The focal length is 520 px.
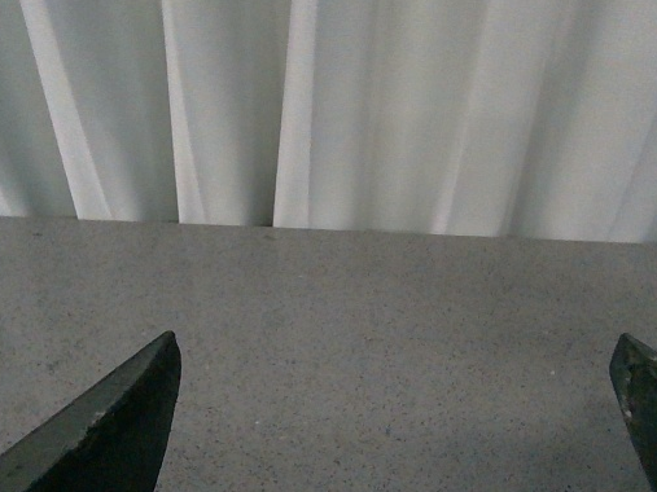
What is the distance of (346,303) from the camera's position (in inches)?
21.63

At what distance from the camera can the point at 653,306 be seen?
1.819 ft

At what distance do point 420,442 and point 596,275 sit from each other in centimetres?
34.1

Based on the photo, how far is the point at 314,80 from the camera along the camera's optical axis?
55.6cm

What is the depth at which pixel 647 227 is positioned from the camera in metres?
0.664

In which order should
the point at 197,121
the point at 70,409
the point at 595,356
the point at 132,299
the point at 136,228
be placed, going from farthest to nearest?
the point at 136,228
the point at 197,121
the point at 132,299
the point at 595,356
the point at 70,409

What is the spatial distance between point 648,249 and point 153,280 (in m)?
0.615

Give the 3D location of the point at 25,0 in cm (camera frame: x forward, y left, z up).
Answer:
(51.6, 30.1, 24.4)

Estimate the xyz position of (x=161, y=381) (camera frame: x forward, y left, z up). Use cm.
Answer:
(9.1, 2.9, -2.4)

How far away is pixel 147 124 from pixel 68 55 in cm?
12.2

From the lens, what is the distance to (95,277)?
581mm

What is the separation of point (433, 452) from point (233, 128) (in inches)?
16.36

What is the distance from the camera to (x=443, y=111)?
0.607m

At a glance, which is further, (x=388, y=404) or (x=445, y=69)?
(x=445, y=69)

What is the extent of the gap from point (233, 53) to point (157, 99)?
0.121 metres

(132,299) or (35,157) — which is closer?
(132,299)

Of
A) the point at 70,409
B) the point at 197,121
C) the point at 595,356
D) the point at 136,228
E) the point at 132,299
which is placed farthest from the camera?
the point at 136,228

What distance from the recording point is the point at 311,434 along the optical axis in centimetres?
40.6

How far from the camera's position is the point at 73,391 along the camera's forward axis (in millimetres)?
438

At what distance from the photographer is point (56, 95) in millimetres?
577

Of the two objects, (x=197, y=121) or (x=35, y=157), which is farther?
(x=35, y=157)

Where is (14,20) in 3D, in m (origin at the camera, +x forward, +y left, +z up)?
(0.566, 0.341, 0.246)

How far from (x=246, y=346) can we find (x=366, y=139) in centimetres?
28.5
